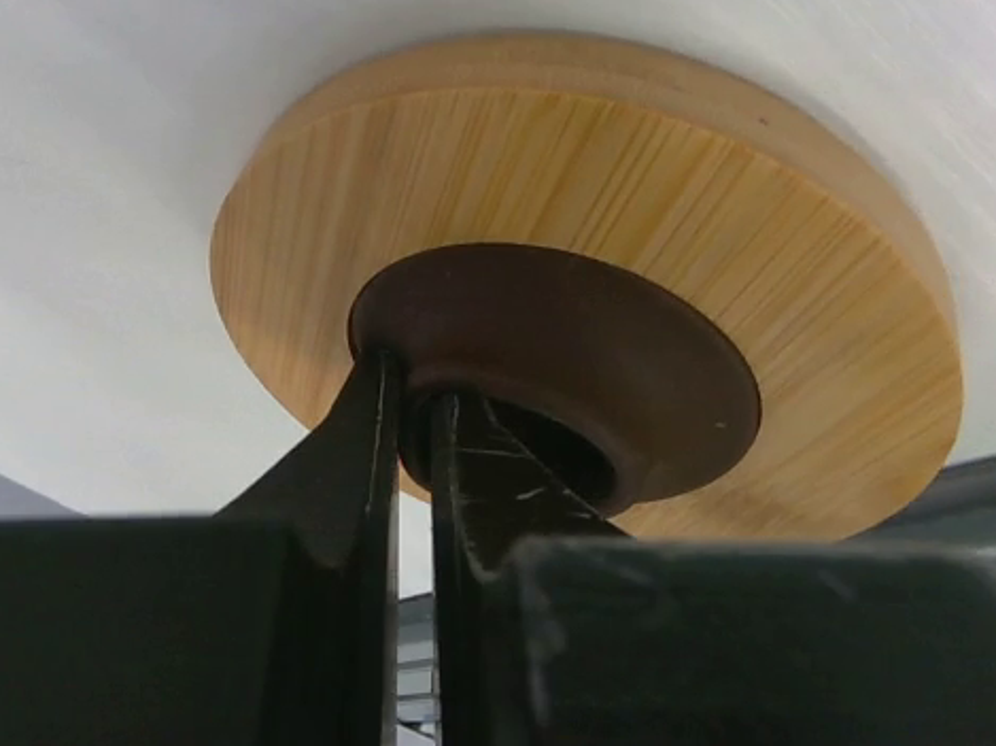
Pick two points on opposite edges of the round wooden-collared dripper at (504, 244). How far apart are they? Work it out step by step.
Physical span ~ 10.1 cm
Edge pixels: (252, 162), (960, 395)
Span in pixels = sqrt((960 - 252)**2 + (395 - 162)**2) = 745 px
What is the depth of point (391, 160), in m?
0.11
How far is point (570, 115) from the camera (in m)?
0.10
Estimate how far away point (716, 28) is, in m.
0.10
